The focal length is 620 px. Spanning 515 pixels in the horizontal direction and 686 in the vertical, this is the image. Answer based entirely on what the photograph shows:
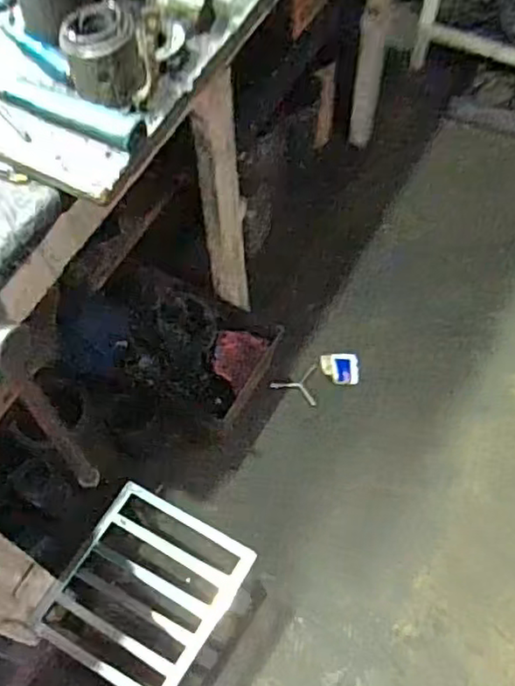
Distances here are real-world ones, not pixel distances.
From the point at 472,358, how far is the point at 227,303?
691mm

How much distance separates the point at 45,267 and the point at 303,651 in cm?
93.6

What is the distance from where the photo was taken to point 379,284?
1.84m

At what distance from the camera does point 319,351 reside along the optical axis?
1.69m

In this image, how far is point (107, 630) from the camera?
1100 millimetres

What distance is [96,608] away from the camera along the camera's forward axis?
3.687 feet

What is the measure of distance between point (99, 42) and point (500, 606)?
4.189ft

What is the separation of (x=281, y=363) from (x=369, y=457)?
0.34 meters

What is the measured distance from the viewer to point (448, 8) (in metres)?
2.28

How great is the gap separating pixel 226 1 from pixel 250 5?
0.03 meters

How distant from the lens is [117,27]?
2.527 ft

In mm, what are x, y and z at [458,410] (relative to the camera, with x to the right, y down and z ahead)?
(518, 197, 1612)

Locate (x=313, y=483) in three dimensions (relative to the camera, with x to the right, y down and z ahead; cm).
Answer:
(13.3, 34.9, 143.1)

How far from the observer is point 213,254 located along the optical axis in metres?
1.38

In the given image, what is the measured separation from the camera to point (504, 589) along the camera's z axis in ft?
4.36

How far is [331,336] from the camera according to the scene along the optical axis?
67.94 inches

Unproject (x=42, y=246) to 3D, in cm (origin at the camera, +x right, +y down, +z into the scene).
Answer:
(-26.5, -10.2, 80.4)

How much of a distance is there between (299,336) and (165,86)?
3.041ft
